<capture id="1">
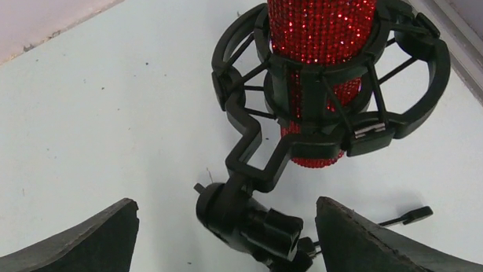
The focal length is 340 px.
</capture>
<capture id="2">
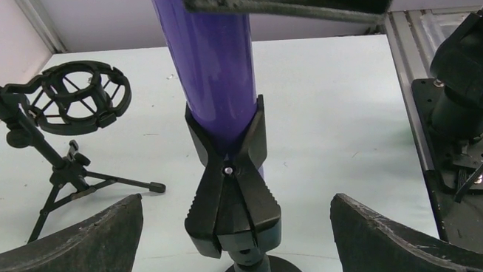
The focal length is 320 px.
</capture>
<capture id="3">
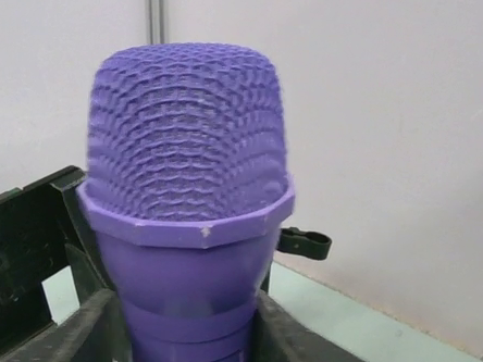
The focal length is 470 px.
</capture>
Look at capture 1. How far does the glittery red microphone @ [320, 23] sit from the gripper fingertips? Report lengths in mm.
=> Around 81 millimetres to the glittery red microphone @ [320, 23].
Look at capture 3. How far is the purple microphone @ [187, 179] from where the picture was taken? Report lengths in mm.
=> About 89 millimetres from the camera.
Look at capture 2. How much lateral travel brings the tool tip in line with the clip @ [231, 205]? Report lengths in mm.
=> Should be 2 millimetres left.
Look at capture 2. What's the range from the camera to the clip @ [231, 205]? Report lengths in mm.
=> Around 132 millimetres.
